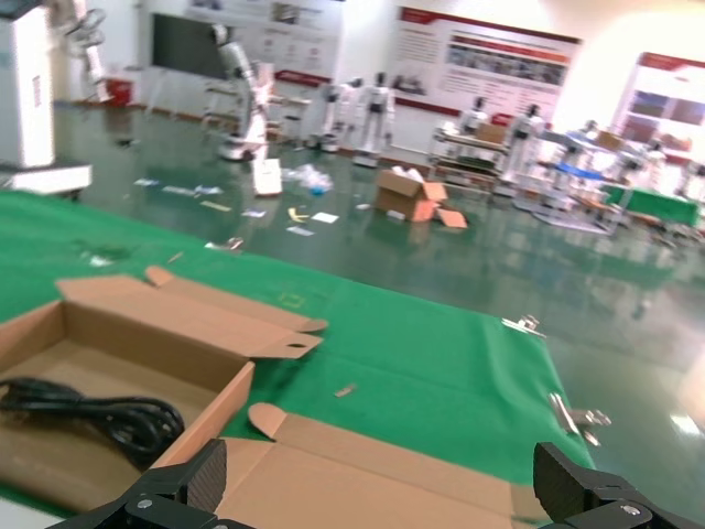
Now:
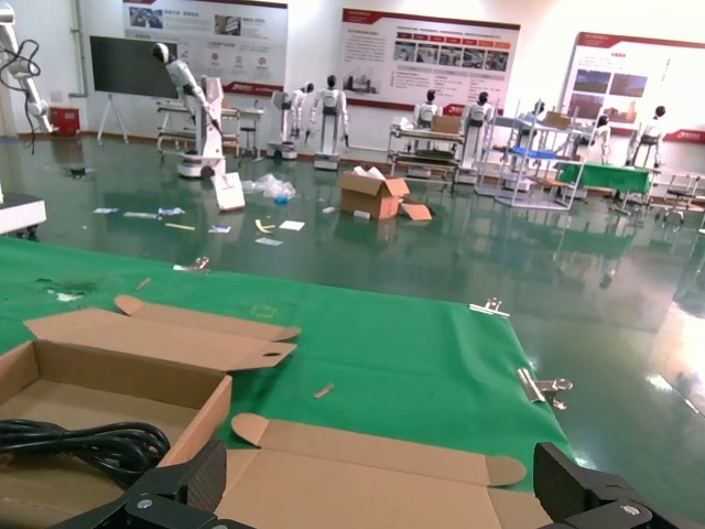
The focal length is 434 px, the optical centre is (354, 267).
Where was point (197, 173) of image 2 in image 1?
[238, 156]
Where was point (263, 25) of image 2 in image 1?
[319, 16]
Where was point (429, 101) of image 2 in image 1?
[476, 108]
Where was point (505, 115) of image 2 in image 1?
[553, 129]
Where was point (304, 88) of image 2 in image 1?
[352, 83]
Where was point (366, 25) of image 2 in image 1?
[422, 26]
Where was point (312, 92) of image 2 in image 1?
[360, 87]
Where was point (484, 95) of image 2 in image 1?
[534, 107]
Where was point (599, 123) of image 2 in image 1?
[652, 149]
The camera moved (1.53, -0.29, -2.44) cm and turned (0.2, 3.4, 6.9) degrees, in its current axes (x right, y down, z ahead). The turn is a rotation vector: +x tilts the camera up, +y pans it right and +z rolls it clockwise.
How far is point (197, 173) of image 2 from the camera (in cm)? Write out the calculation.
Match in image 1: (238, 156)
Lens distortion: small
Corrected for the turn = (238, 156) rotated by (-0.2, -3.4, -6.9) degrees = (197, 172)
Shift in y = 172 - 173 = -1 px, too small to triangulate
Depth by eye ≈ 543.4 cm
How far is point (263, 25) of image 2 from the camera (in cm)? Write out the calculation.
Match in image 1: (319, 16)
Lens distortion: small
Corrected for the turn = (319, 16) rotated by (-0.2, -3.4, -6.9) degrees = (263, 23)
Shift in y = 23 - 25 = -2 px, too small to triangulate
Depth by eye ≈ 616.8 cm
